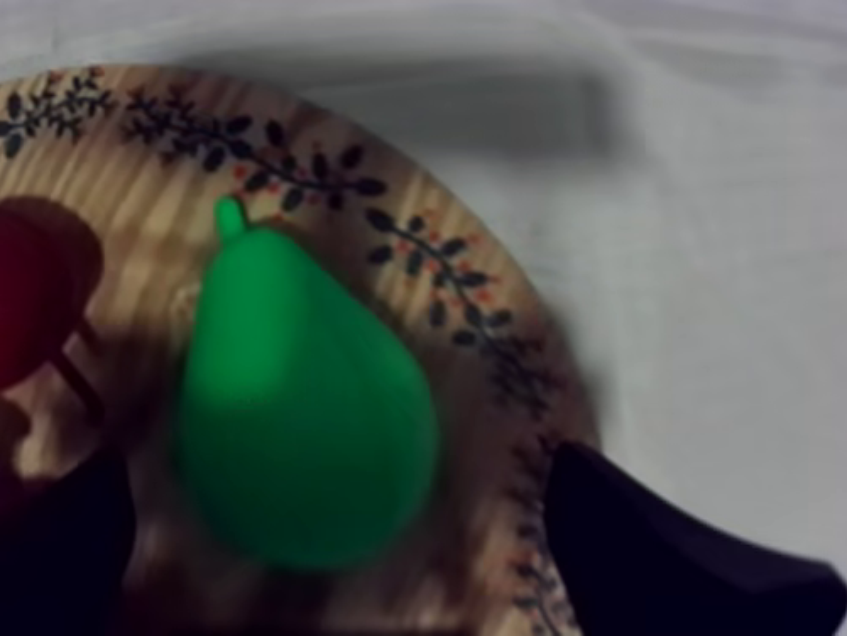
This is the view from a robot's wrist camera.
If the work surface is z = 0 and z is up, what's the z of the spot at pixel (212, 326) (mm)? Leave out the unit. 35
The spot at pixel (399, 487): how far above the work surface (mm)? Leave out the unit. 48
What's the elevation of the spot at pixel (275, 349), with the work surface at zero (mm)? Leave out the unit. 45
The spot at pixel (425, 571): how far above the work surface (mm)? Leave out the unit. 0
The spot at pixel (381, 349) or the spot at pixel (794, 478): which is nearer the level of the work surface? spot at pixel (794, 478)
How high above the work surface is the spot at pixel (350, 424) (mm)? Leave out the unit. 50
